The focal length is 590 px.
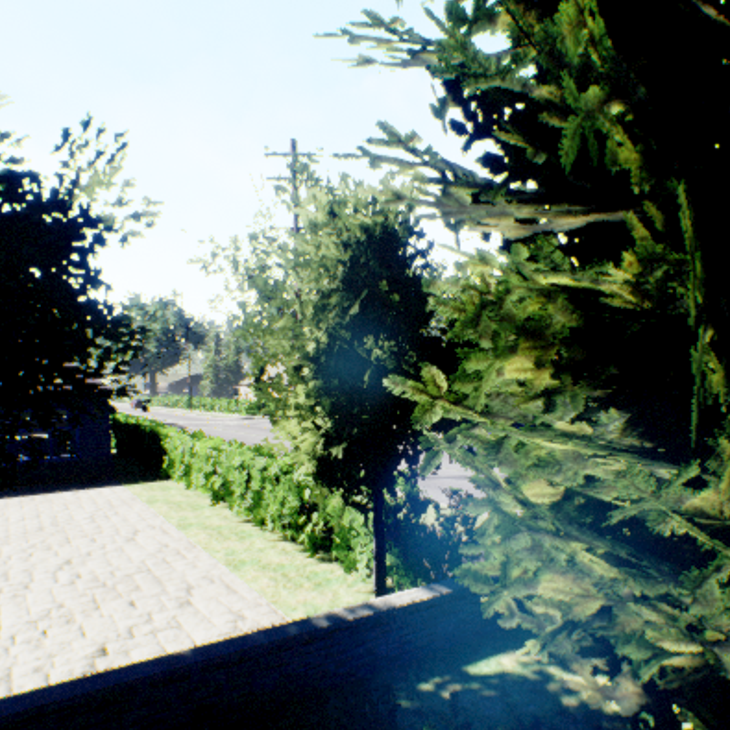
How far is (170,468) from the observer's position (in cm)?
2151

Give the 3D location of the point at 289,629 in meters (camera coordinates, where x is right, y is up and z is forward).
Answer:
(-0.84, -2.98, 6.40)

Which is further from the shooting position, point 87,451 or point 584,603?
point 87,451

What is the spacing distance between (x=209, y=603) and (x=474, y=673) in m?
4.72

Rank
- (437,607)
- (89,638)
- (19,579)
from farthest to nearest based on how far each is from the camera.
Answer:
(19,579), (89,638), (437,607)

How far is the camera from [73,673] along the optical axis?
7.25 meters

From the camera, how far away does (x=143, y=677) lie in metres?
5.55

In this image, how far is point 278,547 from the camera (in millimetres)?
12609

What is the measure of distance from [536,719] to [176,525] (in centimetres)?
1324

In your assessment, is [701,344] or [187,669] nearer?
[701,344]

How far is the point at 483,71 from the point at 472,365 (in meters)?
1.17

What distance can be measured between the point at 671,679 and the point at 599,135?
2.34 m

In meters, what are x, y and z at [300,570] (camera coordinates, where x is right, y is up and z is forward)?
(-1.22, -3.94, 11.00)

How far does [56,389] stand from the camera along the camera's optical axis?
235 inches

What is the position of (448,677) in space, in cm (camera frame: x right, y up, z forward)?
(100, -374, 668)

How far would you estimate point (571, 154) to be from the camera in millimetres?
1623

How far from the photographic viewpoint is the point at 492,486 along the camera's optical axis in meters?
2.01

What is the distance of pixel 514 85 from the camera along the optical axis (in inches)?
90.6

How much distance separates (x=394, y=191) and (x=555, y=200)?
842mm

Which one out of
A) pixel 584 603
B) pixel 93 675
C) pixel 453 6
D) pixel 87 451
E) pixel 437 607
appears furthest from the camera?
pixel 87 451

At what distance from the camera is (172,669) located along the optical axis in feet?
18.7

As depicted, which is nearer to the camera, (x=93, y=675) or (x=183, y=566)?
(x=93, y=675)

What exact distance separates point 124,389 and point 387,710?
437 centimetres
